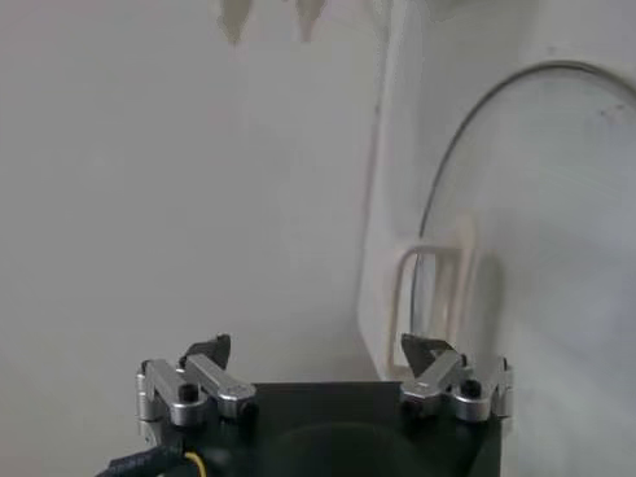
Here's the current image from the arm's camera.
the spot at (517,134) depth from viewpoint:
27cm
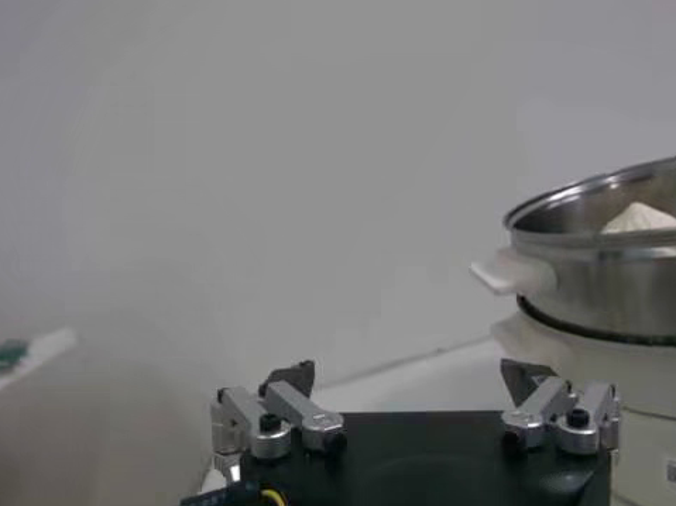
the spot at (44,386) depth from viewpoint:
70cm
